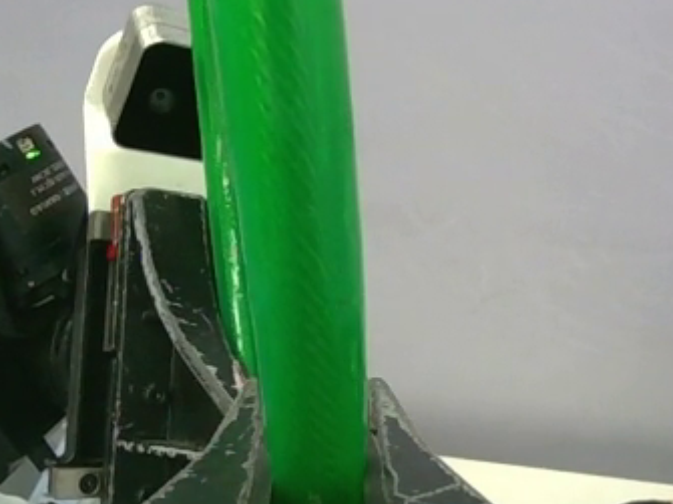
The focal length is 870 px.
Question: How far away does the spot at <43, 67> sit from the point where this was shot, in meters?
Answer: 0.656

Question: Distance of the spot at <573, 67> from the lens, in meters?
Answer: 0.616

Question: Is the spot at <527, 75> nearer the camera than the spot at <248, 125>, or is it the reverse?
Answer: spot at <248, 125>

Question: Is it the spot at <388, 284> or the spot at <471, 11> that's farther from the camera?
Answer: spot at <388, 284>

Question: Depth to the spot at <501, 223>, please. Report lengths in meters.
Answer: 0.681

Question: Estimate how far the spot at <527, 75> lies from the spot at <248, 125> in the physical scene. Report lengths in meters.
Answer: 0.575

